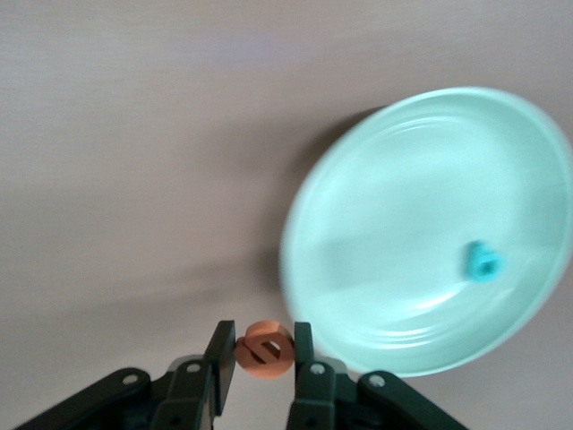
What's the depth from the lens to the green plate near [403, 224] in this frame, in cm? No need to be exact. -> 24 cm.
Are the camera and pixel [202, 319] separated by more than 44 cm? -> No.
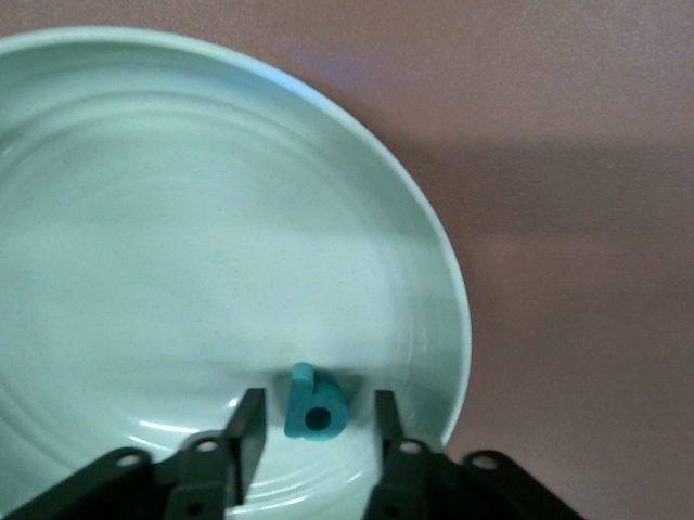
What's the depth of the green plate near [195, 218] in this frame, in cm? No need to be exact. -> 14 cm.
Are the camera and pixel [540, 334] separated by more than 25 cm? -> No.
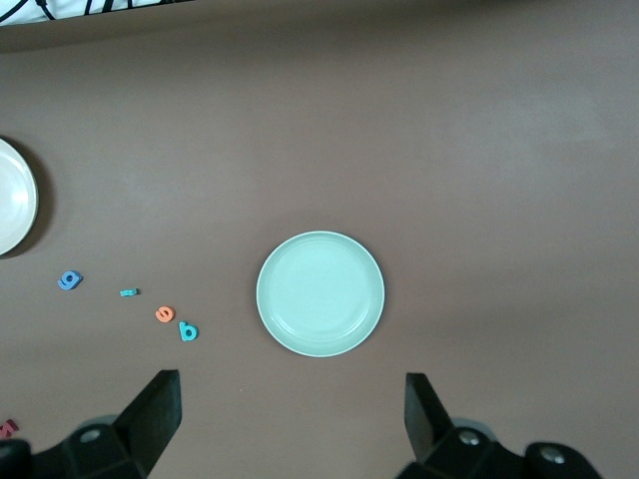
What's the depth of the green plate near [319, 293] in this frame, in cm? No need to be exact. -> 62 cm.
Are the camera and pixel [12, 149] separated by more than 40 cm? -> Yes.
